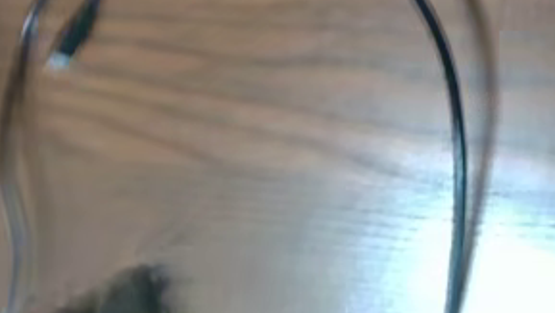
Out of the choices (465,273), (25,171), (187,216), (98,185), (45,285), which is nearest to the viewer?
(465,273)

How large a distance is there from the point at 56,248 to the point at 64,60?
4.40 inches

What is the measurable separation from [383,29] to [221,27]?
0.076 m

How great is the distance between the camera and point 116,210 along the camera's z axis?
35.1 centimetres

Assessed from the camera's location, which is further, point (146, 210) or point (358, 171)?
point (146, 210)

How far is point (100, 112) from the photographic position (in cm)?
33.3

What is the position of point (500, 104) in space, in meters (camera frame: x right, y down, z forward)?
(0.085, -0.019, 0.228)

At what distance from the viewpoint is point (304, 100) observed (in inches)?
10.69

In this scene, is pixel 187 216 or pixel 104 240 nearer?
pixel 187 216

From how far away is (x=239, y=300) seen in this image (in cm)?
32.8

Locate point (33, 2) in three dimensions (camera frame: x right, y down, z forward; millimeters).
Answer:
(-119, -77, 332)

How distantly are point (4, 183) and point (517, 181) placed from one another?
28.7 centimetres

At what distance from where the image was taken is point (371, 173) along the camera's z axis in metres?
0.267

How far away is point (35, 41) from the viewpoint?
0.340 m

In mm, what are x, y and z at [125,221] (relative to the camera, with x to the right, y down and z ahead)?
(-76, 33, 350)

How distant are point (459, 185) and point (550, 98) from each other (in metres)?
0.052

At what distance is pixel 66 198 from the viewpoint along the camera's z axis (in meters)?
0.366

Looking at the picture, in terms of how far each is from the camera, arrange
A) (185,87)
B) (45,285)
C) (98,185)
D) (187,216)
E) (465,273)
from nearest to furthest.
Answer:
(465,273) < (185,87) < (187,216) < (98,185) < (45,285)

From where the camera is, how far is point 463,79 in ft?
0.763

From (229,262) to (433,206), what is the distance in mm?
114

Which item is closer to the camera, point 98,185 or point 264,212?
point 264,212

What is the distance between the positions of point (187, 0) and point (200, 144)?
6.8cm

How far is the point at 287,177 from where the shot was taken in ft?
0.950
